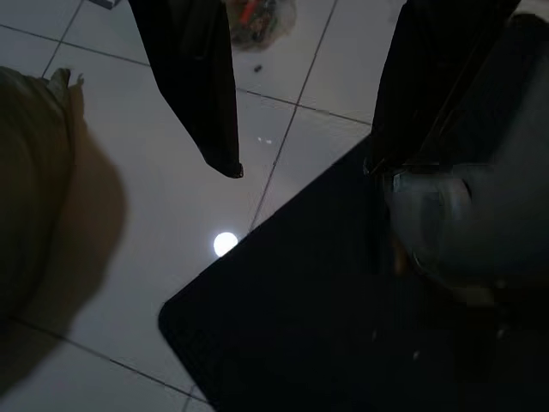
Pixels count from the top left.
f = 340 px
Taking depth into account, what's the distance between the surface at <291, 38> and the olive cloth near <30, 172>, in meters? 0.413
What's the distance to the surface at <131, 348> from the camera position, in meters? 0.430
the camera and the olive cloth near <30, 172> more than 0.9m apart? Answer yes or no. No
What distance separates the surface at <473, 332> from the camera, in meters? 0.400
Quick one: depth of the surface at <229, 234>, in meters? 0.457
What distance separates the surface at <292, 285> from the surface at <112, 159>, in meters? 0.318
Depth estimate for the surface at <380, 231>, please. (Unit: meters) 0.435
